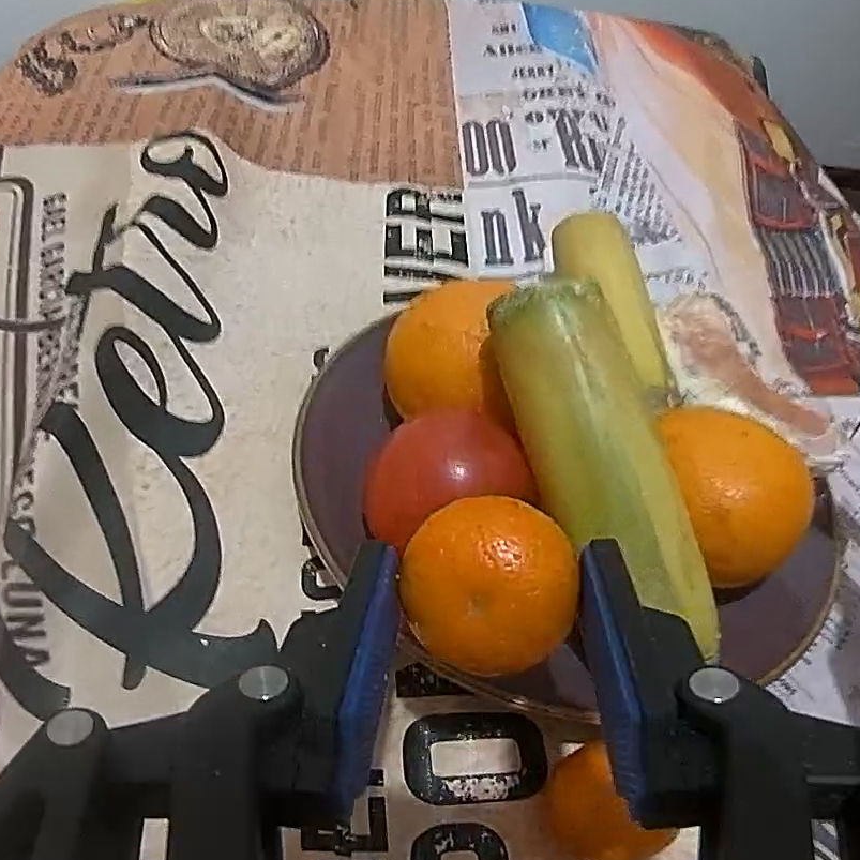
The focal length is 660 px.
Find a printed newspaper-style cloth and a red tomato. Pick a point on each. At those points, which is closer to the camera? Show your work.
Printed newspaper-style cloth: pixel (102, 292), depth ≈ 22.4 cm
Red tomato: pixel (452, 452), depth ≈ 16.8 cm
Comparison: 16.8 < 22.4
Answer: red tomato
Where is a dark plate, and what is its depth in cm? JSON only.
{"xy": [768, 621], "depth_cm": 18.7}
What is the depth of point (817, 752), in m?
0.063
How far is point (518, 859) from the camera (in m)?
0.144
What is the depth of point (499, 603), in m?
0.107
